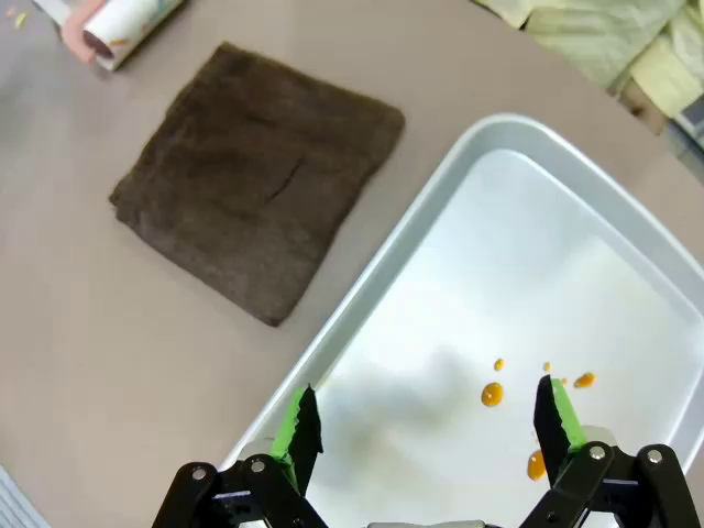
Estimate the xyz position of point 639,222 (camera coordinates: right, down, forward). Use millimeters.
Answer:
(214, -39, 237)

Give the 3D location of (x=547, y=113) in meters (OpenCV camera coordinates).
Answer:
(0.155, -0.125, 0.267)

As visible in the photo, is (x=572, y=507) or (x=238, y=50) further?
(x=238, y=50)

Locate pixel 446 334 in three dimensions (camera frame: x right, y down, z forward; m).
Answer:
(0.062, 0.037, 0.242)

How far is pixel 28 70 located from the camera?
29.6 centimetres

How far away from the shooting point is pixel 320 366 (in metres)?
0.234

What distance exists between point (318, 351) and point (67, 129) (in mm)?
292

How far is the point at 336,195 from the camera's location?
0.247m

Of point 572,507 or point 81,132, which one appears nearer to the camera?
point 572,507

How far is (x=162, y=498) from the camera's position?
228 mm

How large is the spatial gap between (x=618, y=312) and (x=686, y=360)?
8.7cm

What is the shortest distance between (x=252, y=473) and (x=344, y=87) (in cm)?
26.4

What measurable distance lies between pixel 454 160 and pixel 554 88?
0.443 feet

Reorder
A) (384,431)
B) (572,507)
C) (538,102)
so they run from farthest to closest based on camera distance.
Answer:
(538,102) → (384,431) → (572,507)

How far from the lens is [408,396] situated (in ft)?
0.777

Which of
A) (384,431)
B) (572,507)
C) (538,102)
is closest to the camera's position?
(572,507)

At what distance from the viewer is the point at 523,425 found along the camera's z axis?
231mm

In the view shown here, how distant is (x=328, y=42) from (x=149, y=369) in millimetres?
276

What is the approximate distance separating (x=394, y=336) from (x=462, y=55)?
0.223 m

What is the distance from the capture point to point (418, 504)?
0.738 feet

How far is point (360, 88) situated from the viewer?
0.272 meters

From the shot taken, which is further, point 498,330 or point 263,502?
point 498,330

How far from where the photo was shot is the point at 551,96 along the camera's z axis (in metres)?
0.270
